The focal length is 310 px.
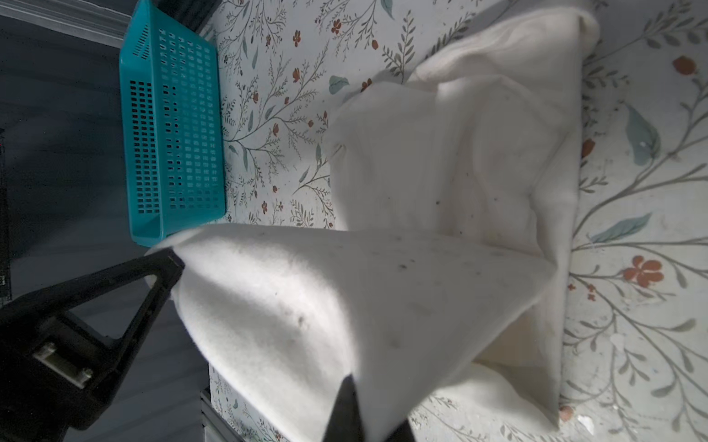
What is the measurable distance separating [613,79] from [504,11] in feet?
0.267

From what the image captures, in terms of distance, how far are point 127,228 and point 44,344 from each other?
1.873 ft

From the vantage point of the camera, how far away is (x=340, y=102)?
321 millimetres

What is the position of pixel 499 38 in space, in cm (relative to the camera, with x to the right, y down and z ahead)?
(8.7, -10.2, 17.8)

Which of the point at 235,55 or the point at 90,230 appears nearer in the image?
the point at 235,55

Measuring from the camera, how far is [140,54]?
604 millimetres

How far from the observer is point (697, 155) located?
137 millimetres

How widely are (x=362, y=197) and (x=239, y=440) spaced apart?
0.543 meters

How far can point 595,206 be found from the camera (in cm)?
16.7

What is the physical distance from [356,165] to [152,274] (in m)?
0.164

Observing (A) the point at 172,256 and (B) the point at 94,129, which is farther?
(B) the point at 94,129

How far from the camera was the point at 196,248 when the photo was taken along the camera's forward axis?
0.185 metres

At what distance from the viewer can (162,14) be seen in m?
0.470

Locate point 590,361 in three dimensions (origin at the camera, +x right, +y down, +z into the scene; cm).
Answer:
(13.9, 7.7, 17.3)

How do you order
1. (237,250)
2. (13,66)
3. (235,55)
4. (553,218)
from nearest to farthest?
(237,250)
(553,218)
(235,55)
(13,66)

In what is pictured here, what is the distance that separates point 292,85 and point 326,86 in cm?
6.9

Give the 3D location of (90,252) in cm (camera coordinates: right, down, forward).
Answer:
(-49.1, 5.5, 60.7)

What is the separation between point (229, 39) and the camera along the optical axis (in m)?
0.503

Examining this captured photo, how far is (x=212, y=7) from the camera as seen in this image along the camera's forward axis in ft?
1.836

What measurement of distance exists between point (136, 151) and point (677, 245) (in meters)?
0.786

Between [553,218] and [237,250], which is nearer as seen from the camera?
[237,250]

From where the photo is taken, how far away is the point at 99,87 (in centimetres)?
62.3

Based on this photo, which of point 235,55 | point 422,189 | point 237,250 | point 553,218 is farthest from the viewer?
point 235,55
